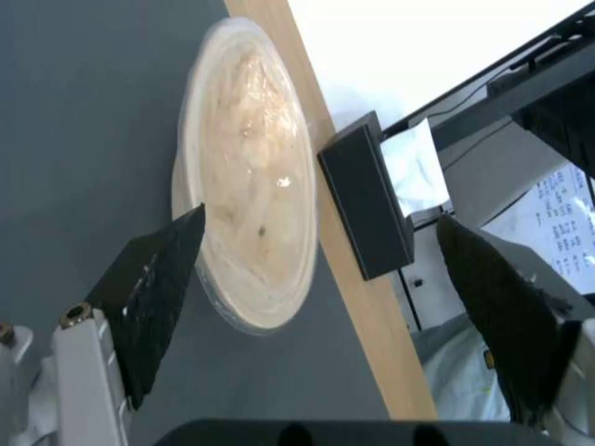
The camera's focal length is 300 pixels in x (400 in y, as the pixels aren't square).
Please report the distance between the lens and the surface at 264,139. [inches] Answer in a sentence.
The depth of the surface at 264,139 is 12 inches.
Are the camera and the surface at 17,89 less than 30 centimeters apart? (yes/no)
yes
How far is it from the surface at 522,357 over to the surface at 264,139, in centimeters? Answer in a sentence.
Measured point to point, the surface at 522,357 and the surface at 264,139 are 26 centimeters apart.
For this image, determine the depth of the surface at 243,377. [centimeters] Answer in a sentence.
In this image, the depth of the surface at 243,377 is roughly 25 centimeters.
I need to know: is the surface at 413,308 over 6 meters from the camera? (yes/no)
no
